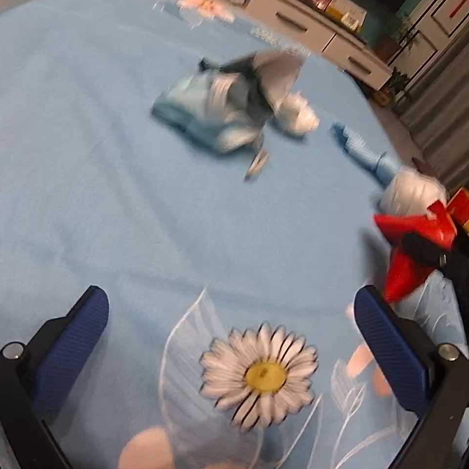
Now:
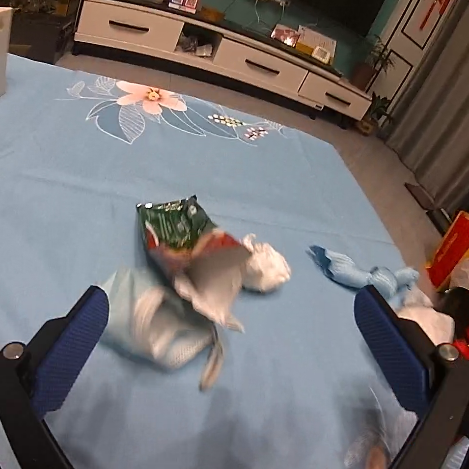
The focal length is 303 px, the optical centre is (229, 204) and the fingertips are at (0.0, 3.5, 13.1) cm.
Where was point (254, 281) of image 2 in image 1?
[288, 119]
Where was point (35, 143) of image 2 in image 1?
[112, 10]
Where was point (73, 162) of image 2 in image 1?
[147, 26]
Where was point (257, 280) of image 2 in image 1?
[291, 118]
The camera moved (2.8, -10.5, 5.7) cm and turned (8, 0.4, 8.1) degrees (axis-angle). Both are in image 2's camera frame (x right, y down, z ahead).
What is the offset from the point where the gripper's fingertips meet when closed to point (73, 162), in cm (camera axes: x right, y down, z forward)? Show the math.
Match in image 1: (147, 26)
Lens distortion: too large to triangulate
Depth by eye ≈ 26.1 cm
Right of the camera ≈ -14.9 cm
Down from the camera ≈ -4.0 cm
From the fingertips = (right, down, depth) − fingertips = (-14.9, -4.0, 26.1) − (0.0, 3.5, 13.1) = (-14.9, -7.5, 13.0) cm
Is that point where the fingertips would close? no
